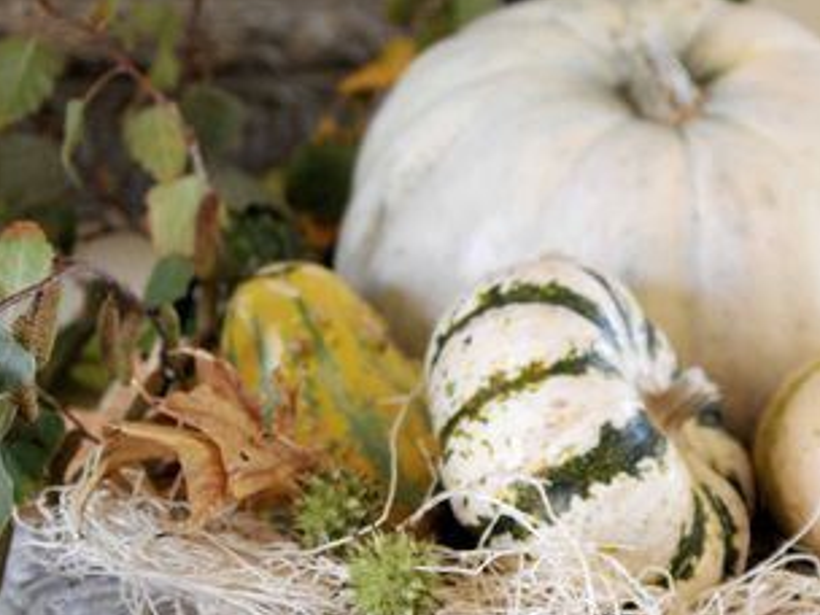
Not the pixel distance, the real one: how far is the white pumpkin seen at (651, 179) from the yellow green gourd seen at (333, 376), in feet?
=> 0.4 ft
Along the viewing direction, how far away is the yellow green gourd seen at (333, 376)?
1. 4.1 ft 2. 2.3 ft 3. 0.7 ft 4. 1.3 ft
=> 1
